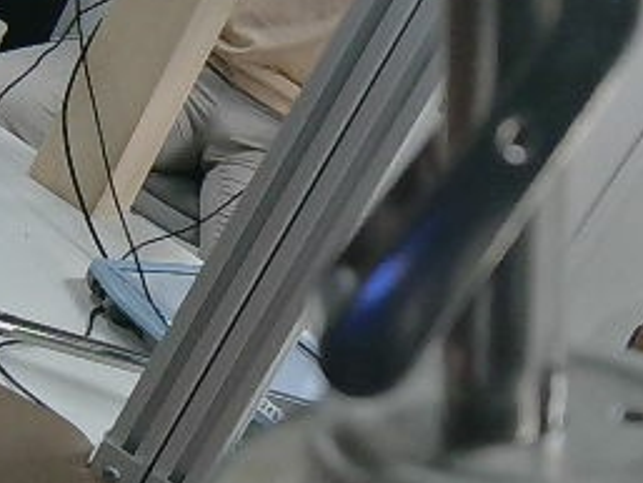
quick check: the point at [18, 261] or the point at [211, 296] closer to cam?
The point at [211, 296].
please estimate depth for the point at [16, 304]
~104.5 centimeters.
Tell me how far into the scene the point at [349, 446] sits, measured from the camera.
~15.5 centimeters.
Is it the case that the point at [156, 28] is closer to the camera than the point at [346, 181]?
No.
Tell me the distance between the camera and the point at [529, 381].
~15.5 centimeters.
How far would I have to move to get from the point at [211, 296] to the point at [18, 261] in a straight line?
~56.0 centimeters.
